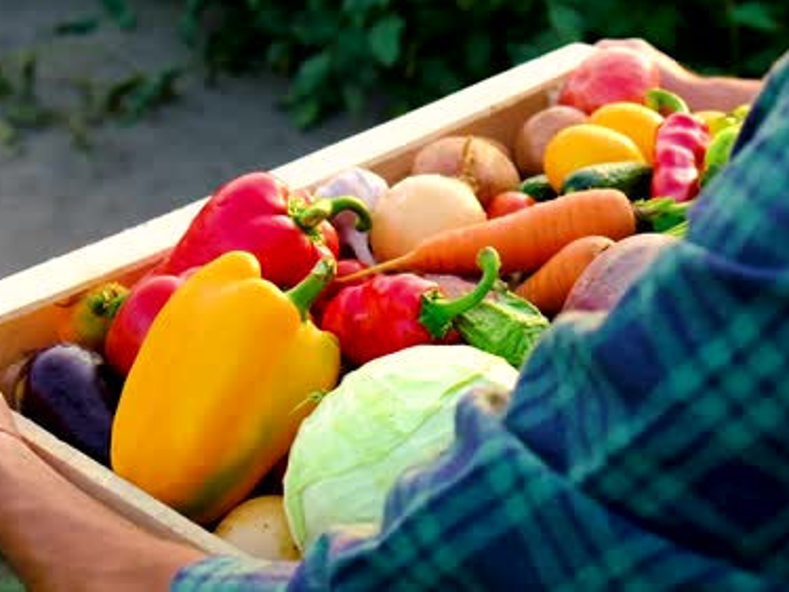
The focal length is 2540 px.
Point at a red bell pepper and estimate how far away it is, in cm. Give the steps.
Position in the image: (264, 228)
Opposite edges: (177, 243), (369, 218)
Apparent size = √((369 − 177)² + (243 − 218)²) = 194 px
Actual size ≈ 11.5 cm
Distance = focal length × actual size / apparent size = 2540 × 11.5 / 194 = 150.6 cm
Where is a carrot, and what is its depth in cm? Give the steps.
Position in the image: (520, 234)
Opposite edges: (341, 279), (632, 207)
Apparent size = √((632 − 341)² + (279 − 207)²) = 300 px
Actual size ≈ 18.2 cm
Distance = focal length × actual size / apparent size = 2540 × 18.2 / 300 = 154.1 cm
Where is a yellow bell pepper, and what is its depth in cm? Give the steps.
Position in the image: (221, 386)
Opposite edges: (156, 498), (322, 260)
Apparent size = √((322 − 156)² + (498 − 260)²) = 290 px
Actual size ≈ 16.0 cm
Distance = focal length × actual size / apparent size = 2540 × 16.0 / 290 = 140.1 cm
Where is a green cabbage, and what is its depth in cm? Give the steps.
Position in the image: (379, 432)
Opposite edges: (287, 517), (474, 348)
Apparent size = √((474 − 287)² + (517 − 348)²) = 252 px
Actual size ≈ 13.3 cm
Distance = focal length × actual size / apparent size = 2540 × 13.3 / 252 = 134.1 cm
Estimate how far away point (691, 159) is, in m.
1.617
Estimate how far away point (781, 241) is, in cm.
98.3
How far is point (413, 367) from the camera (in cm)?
137.2
